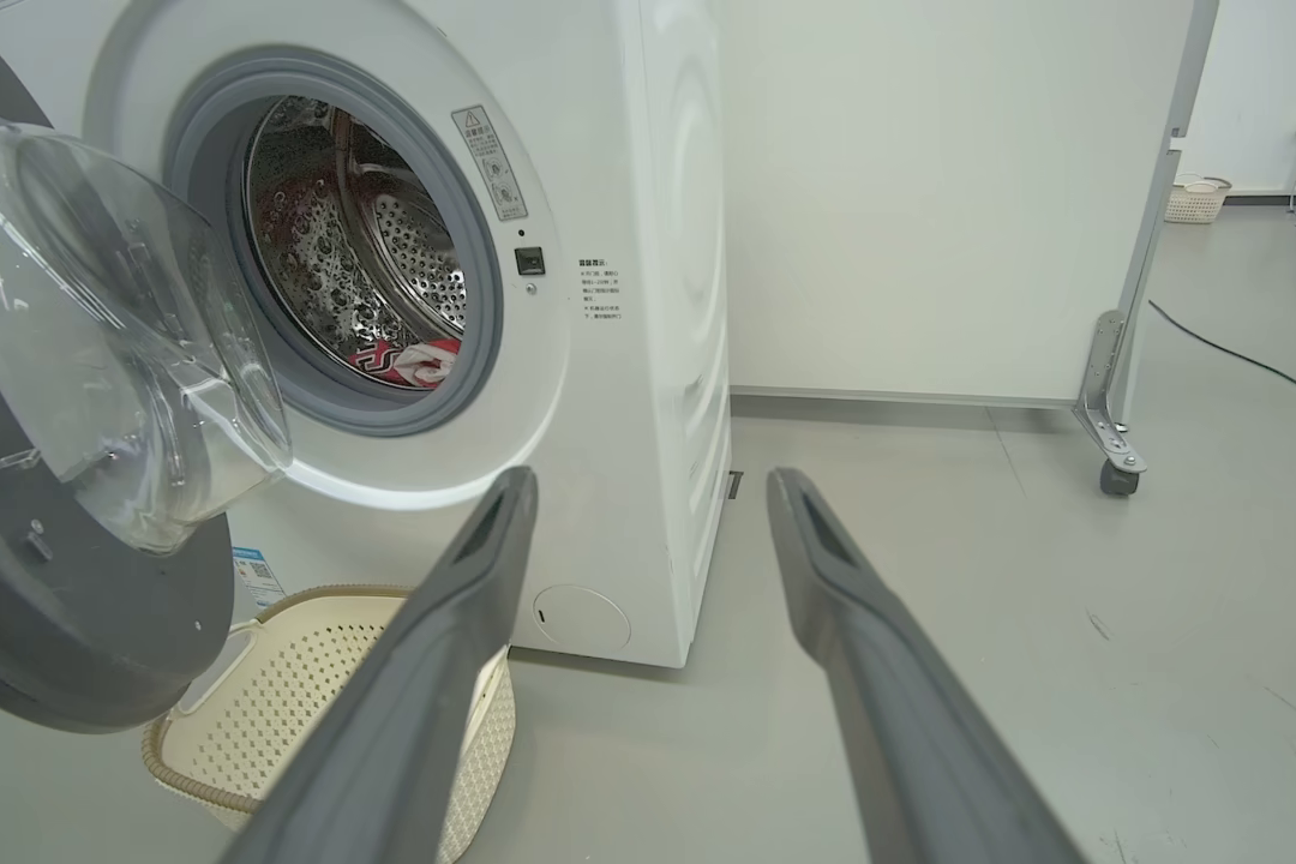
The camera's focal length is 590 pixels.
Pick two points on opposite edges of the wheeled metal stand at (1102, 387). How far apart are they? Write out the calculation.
True span ≈ 25.4 cm
Endpoints: (1095, 330), (1117, 495)
Span in the image = √((1117 - 1095)² + (495 - 330)²) = 166 px
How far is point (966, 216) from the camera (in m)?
0.83
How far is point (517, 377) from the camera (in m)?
0.50
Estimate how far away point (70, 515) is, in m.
0.27
